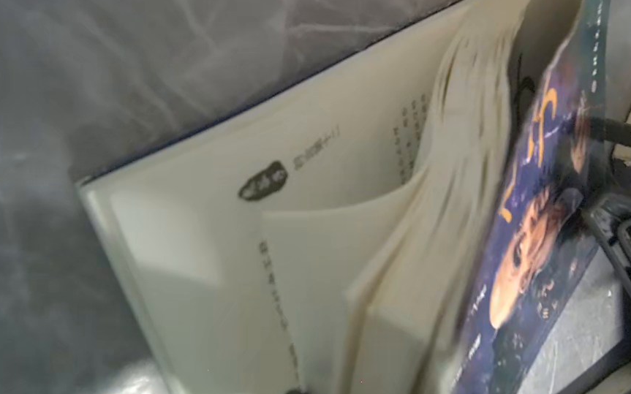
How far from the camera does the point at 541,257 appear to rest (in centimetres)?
17.8

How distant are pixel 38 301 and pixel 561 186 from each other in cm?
16.4

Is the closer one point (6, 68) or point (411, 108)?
point (6, 68)

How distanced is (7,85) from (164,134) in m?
0.028

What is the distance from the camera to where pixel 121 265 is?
105mm

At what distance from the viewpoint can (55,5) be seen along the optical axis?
90 mm

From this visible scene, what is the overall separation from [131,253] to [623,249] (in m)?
0.168

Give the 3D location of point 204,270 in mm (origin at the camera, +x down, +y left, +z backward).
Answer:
(14, 24, -114)

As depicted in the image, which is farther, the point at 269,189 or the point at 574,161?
the point at 574,161

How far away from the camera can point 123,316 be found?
0.108m

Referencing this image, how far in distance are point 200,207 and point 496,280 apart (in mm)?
86

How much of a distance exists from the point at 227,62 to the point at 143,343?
0.192ft

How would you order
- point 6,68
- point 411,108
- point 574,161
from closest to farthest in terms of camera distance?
point 6,68, point 411,108, point 574,161

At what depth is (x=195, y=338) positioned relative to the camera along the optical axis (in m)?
0.116

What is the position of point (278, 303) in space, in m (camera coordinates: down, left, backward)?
(0.024, 0.008, -0.125)

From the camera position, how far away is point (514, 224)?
14.0 cm

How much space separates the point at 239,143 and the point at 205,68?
17mm

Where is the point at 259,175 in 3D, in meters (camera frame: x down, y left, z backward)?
(-0.005, 0.013, -0.119)

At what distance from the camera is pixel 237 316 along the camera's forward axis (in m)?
0.120

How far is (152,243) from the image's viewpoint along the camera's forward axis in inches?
4.20

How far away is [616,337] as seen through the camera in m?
0.330

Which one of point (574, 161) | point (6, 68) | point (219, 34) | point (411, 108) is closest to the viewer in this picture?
point (6, 68)

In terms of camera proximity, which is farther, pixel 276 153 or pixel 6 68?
pixel 276 153
